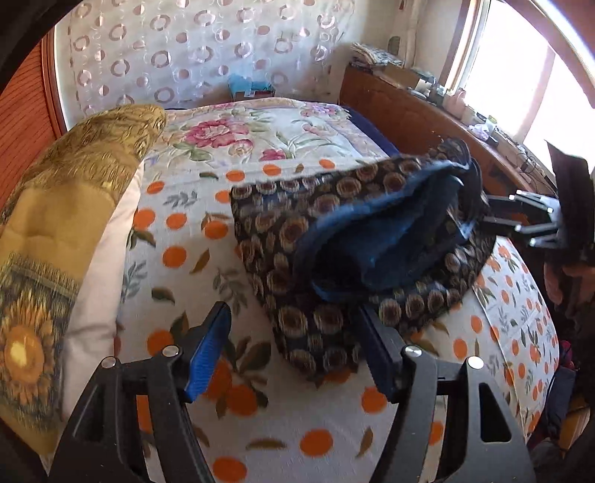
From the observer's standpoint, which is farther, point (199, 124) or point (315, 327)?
point (199, 124)

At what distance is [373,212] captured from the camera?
10.3cm

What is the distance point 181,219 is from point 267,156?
59.7cm

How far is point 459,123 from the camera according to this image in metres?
0.97

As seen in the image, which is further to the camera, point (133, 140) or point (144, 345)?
point (133, 140)

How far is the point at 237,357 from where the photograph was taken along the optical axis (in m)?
0.13

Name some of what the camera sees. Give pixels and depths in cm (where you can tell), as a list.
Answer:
- cluttered wooden sideboard [409,112]: 122.0 cm
- floral quilt [260,130]: 82.2 cm
- orange-print sheet [179,256]: 16.2 cm
- gold sunflower cushion [56,223]
- small navy garment [298,238]

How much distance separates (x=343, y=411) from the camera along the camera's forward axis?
0.378 feet

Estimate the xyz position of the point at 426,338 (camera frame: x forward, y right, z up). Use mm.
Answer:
(150, 106, -69)

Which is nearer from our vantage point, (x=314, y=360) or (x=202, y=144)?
(x=314, y=360)

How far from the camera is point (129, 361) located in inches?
4.34

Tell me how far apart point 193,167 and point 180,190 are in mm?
503

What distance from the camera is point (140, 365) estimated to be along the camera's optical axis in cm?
6.4

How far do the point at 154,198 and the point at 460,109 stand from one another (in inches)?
70.92

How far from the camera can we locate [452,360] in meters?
0.14

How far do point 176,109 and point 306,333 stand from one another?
6.002 ft

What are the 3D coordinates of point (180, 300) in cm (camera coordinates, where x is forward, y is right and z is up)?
(14.3, -7.7, -3.4)

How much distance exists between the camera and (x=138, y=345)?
0.388 feet
